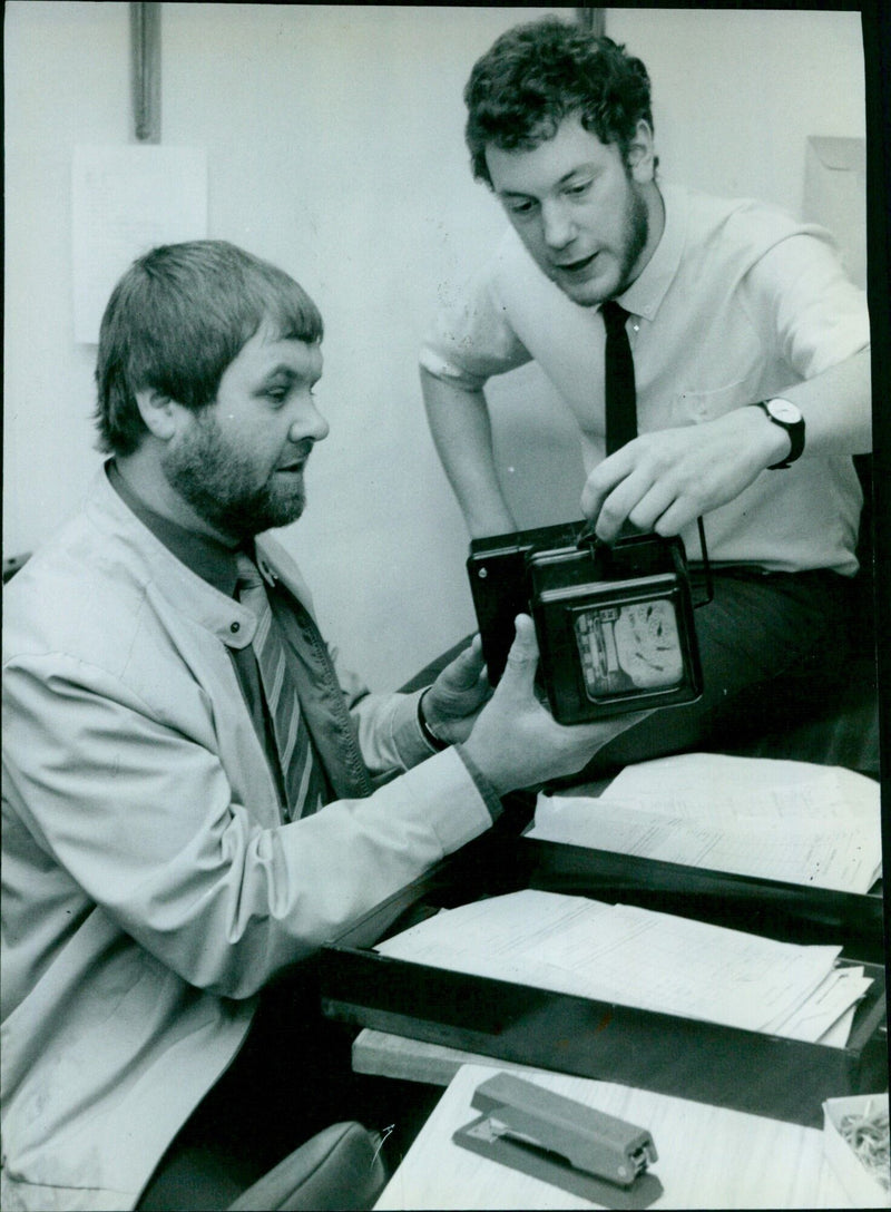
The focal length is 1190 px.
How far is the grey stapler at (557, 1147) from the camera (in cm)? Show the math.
Endpoints: (470, 1105), (661, 1185)
Physical size ≈ 19.1 cm
Size in pixels = √((661 − 470)² + (1185 − 1105)²) = 207 px
Depth = focal length × physical size / size in pixels = 1190 × 19.1 / 207 = 109.8 cm
